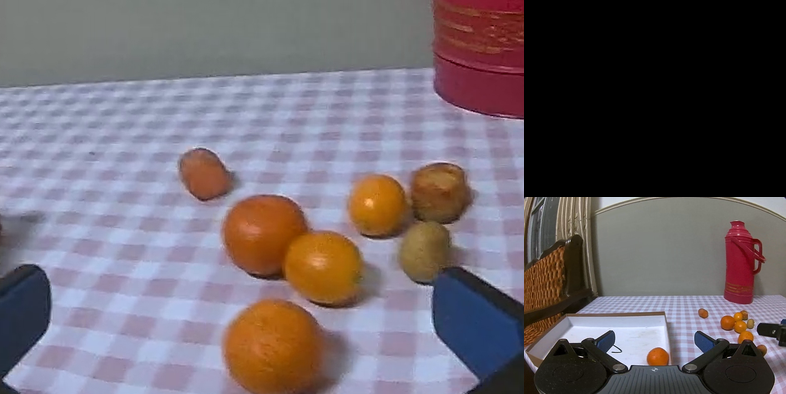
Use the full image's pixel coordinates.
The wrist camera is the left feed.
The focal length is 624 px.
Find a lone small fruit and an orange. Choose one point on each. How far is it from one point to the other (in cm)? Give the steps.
Lone small fruit: at (206, 172), depth ≈ 37.8 cm
Orange: at (275, 348), depth ≈ 21.4 cm
Offset across the image ≈ 6.1 cm
Depth offset = 37.8 − 21.4 = 16.4 cm
Distance = √(offset across the image² + depth offset²) = √(6.1² + 16.4²) = 17.5 cm
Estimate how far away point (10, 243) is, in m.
0.36
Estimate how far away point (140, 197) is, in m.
0.40
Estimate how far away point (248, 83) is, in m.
0.57
